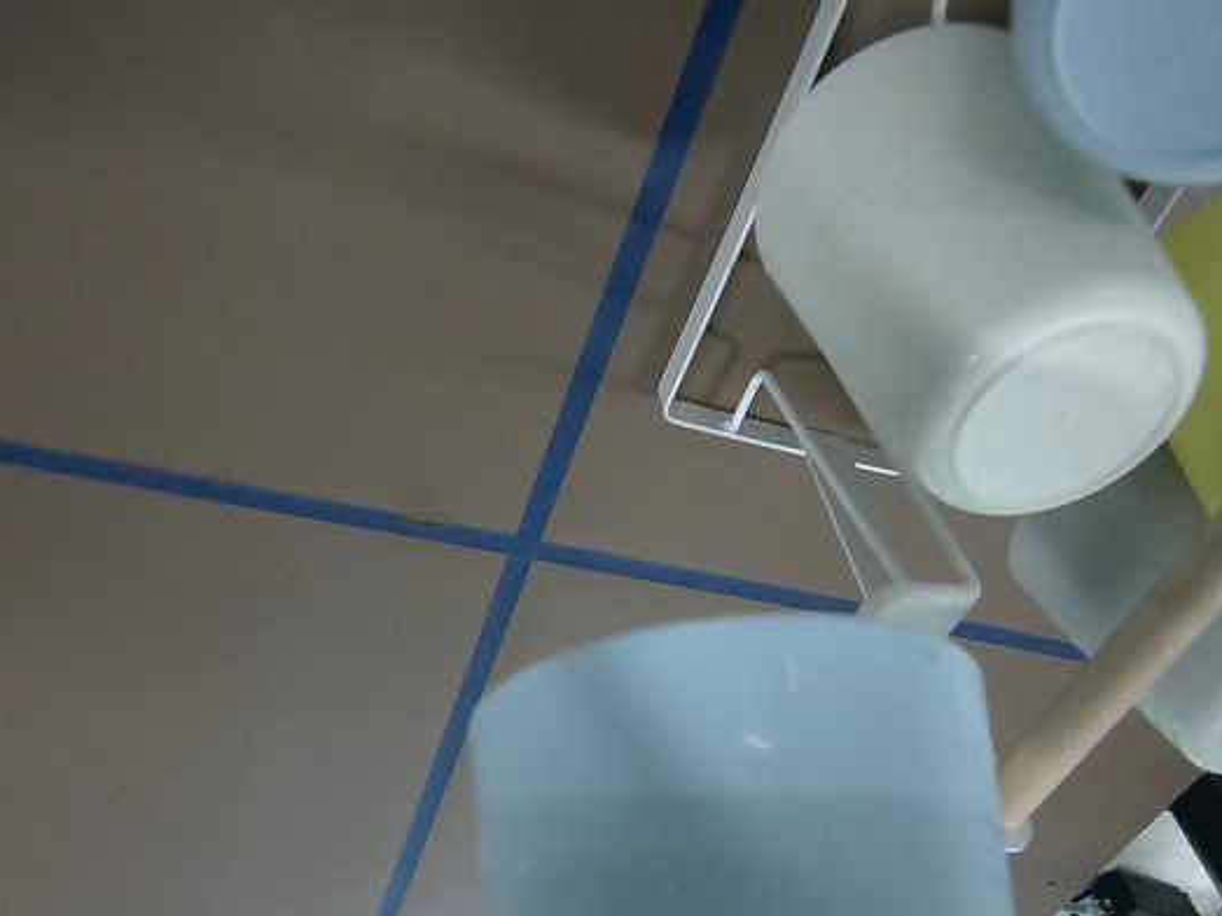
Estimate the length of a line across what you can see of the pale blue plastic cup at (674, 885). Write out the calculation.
Actual size ≈ 5.7 cm
Edges: (487, 901), (1006, 858)
Size in pixels = √((1006 − 487)² + (901 − 858)²) = 521 px
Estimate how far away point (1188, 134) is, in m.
0.168
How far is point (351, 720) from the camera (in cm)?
46.5
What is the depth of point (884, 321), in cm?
20.1
